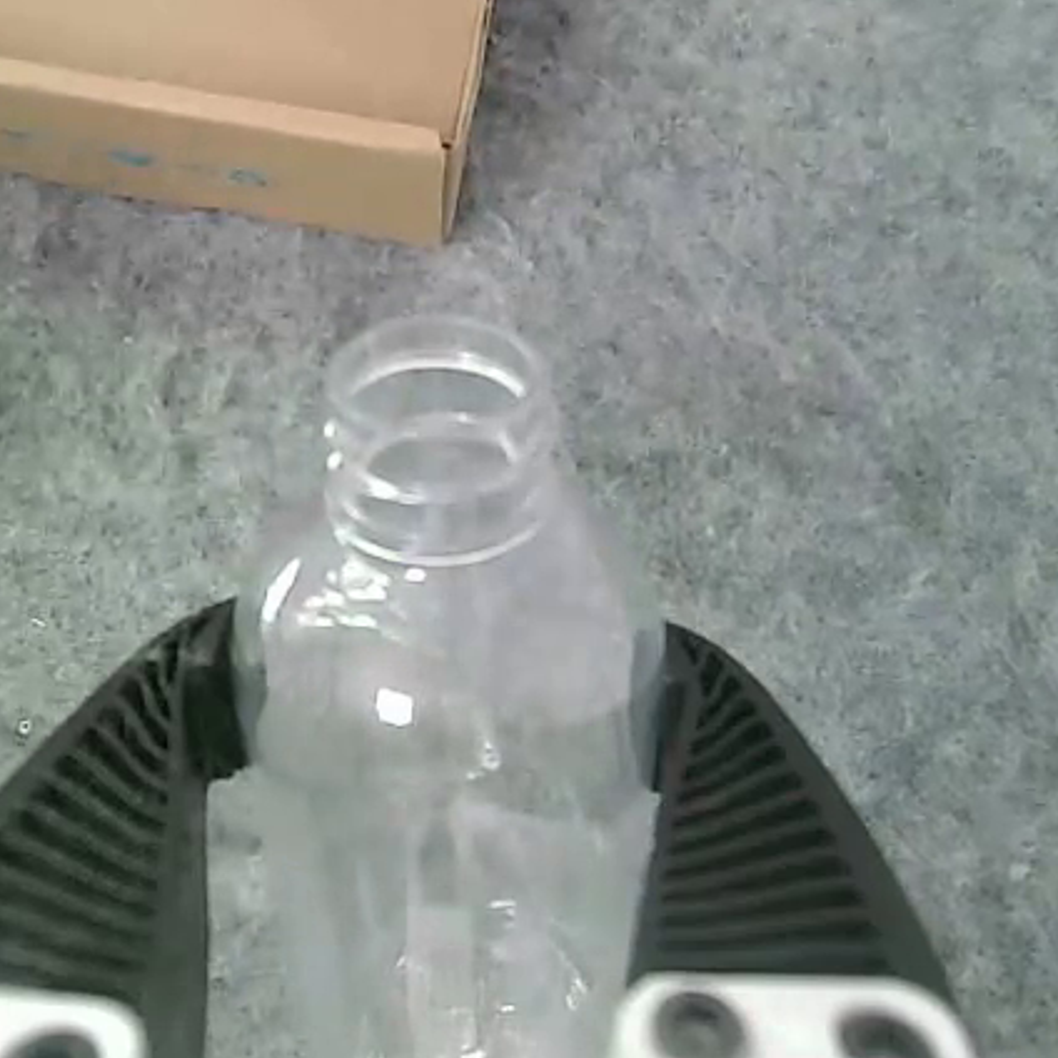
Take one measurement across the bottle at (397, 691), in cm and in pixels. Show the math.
Actual size ≈ 4.7 cm
Opposite edges: (238, 691), (655, 691)
Size in pixels = 655 − 238 = 417 px
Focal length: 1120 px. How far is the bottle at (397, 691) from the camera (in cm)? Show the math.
Distance from the camera = focal length × actual size / size in pixels = 1120 × 4.7 / 417 = 12.6 cm
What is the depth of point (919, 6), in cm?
26.7
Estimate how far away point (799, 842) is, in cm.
9.4
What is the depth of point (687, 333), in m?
0.252
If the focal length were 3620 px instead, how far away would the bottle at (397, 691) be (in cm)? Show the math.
Distance from the camera = focal length × actual size / size in pixels = 3620 × 4.7 / 417 = 40.8 cm
